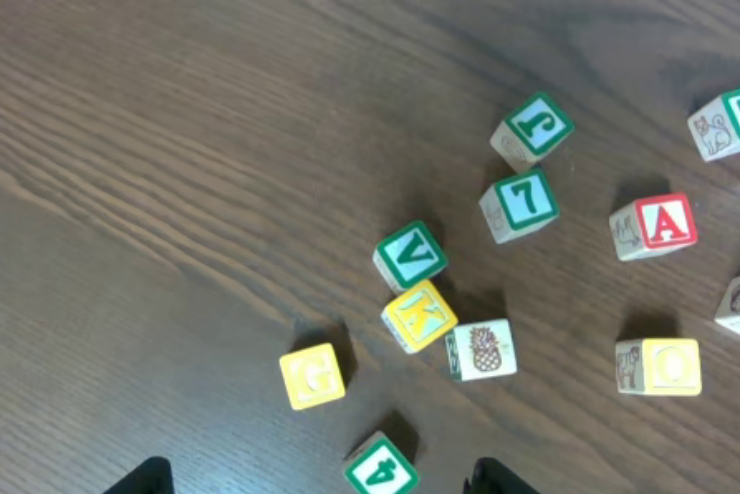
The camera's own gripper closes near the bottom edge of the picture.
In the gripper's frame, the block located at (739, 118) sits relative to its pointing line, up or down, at 31 mm up.
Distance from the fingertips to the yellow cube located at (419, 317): 209 mm.
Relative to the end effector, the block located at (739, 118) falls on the right.
